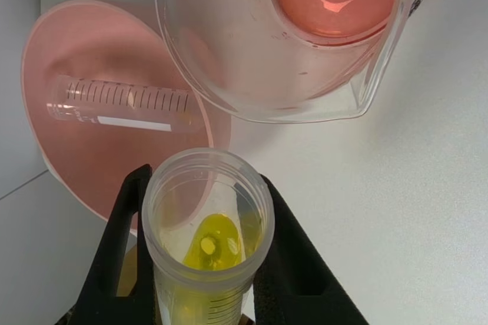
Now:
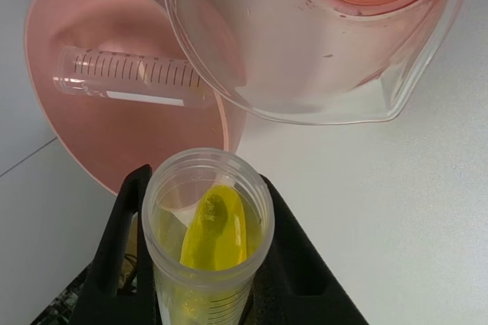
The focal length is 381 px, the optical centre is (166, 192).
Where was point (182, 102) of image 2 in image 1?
[169, 127]
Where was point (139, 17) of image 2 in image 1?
[129, 50]
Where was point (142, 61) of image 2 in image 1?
[132, 89]
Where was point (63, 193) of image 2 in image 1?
[48, 229]
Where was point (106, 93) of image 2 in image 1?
[97, 118]
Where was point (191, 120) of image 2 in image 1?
[177, 147]
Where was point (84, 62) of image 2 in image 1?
[77, 91]
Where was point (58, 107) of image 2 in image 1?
[50, 133]
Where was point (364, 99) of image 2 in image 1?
[336, 101]
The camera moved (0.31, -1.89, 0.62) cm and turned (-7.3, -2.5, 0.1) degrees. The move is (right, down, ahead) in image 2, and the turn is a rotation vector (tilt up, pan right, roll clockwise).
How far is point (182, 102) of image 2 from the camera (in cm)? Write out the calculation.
Same point in image 1: (169, 127)
Lens distortion: small
Corrected for the turn = (169, 127) rotated by (7.3, 2.5, -0.1) degrees = (186, 76)
Shift in y = 76 − 102 = -26 px
Pixels from centre = 76 − 192 = -116 px
Depth = (focal length × move down − pixels from centre × move ahead) / shift = (381 × (-1.89) − (-116) × 0.62) / (-26) = (-720.09 − (-71.92)) / (-26) = -648.17 / (-26) = 24.9 cm
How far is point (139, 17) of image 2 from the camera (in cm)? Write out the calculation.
Same point in image 1: (129, 50)
Lens distortion: small
Corrected for the turn = (129, 50) rotated by (7.3, 2.5, -0.1) degrees = (144, -8)
Shift in y = -8 − 17 = -25 px
Pixels from centre = -8 − 192 = -200 px
Depth = (focal length × move down − pixels from centre × move ahead) / shift = (381 × (-1.89) − (-200) × 0.62) / (-25) = (-720.09 − (-124)) / (-25) = -596.09 / (-25) = 23.8 cm
